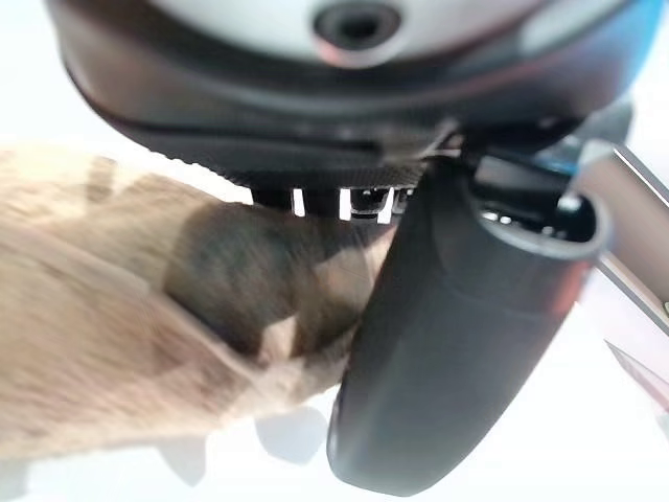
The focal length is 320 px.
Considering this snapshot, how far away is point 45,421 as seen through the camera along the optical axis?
0.233ft

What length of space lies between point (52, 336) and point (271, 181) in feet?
0.19

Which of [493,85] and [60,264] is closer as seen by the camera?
[493,85]

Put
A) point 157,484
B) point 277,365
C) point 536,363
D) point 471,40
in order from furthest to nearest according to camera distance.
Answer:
1. point 157,484
2. point 277,365
3. point 536,363
4. point 471,40

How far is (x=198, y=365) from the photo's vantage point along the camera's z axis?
0.255ft

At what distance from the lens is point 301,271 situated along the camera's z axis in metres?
0.08

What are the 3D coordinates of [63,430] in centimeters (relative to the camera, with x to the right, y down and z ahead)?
(-6.8, 3.9, 7.4)

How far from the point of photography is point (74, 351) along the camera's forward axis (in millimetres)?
69

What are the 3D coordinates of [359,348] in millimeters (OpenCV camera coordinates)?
(2, 21, 77)

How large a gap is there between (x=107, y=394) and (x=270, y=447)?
0.09 m

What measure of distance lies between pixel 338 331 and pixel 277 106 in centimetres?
5.8

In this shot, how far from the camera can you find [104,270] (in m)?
0.07

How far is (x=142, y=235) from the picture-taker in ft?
0.23

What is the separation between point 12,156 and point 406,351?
0.334 ft

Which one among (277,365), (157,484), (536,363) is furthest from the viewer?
(157,484)

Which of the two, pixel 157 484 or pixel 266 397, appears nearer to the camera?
pixel 266 397

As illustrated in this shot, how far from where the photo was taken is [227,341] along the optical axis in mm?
77

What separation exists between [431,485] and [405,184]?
0.271ft

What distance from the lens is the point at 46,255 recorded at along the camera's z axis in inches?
2.62

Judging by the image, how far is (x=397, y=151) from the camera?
6.2 cm

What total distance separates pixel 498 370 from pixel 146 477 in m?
0.13

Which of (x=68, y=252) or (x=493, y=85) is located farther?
(x=68, y=252)

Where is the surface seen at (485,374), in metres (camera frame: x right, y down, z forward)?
(0.026, 0.022, 0.062)
